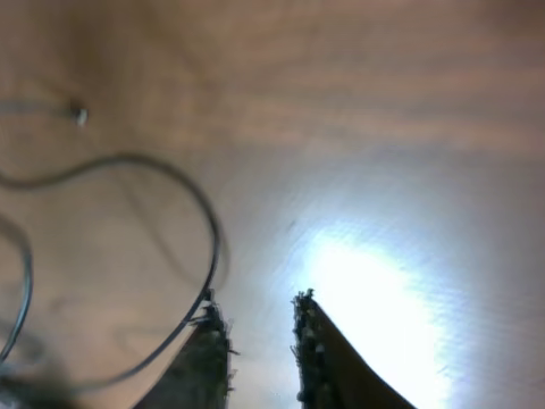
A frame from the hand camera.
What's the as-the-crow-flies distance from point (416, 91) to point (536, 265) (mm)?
115 mm
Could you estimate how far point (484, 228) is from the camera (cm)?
21 cm
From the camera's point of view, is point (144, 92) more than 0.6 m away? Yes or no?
no
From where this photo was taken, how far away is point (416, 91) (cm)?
21 cm
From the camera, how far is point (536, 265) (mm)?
208 mm
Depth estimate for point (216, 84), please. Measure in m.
0.26 m
